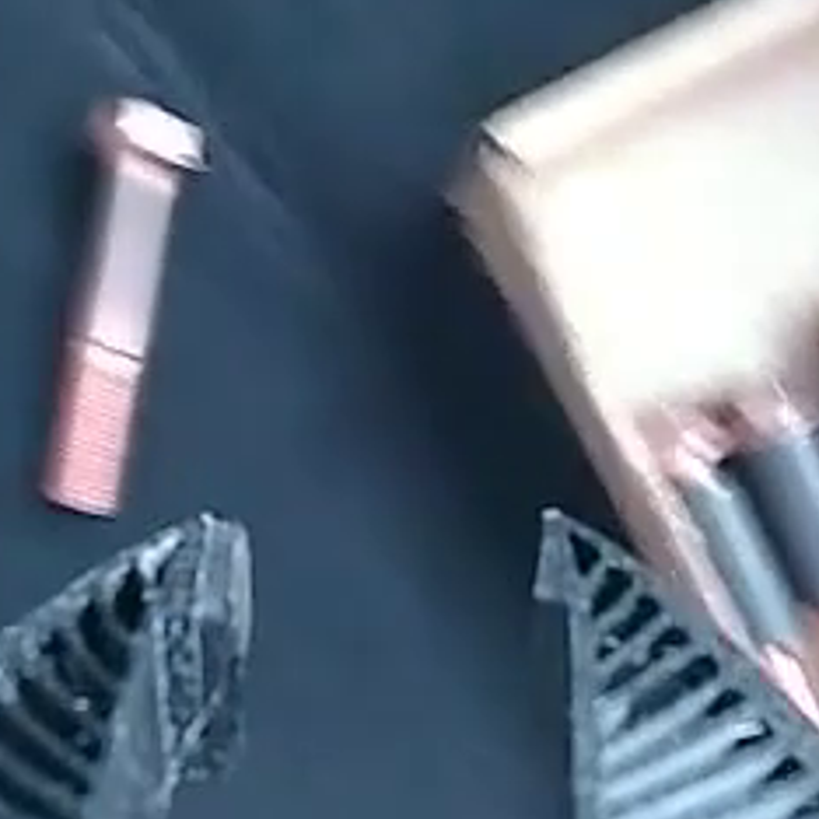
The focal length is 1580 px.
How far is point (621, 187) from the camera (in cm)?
32.4
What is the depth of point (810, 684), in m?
0.315
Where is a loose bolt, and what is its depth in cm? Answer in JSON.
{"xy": [103, 358], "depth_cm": 30.6}
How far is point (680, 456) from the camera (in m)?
0.308
